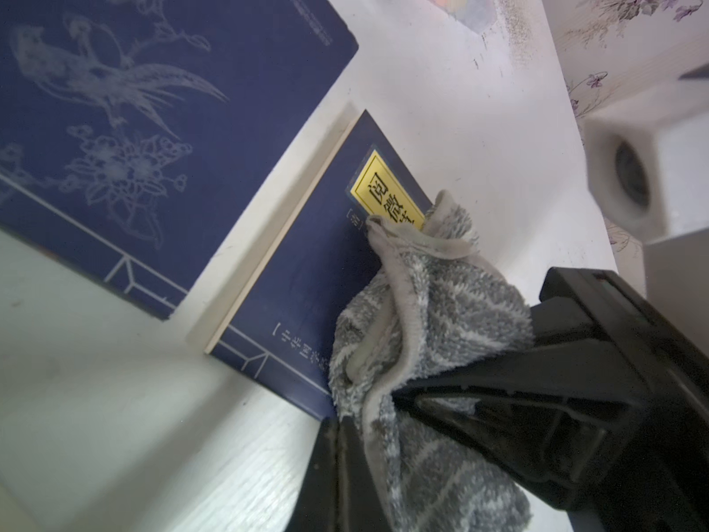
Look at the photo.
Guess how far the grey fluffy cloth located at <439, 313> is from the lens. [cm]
11.5
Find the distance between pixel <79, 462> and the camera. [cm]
7.6
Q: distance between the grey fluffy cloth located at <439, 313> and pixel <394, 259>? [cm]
2.5
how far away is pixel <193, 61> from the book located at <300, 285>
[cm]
8.2
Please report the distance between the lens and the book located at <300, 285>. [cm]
12.2
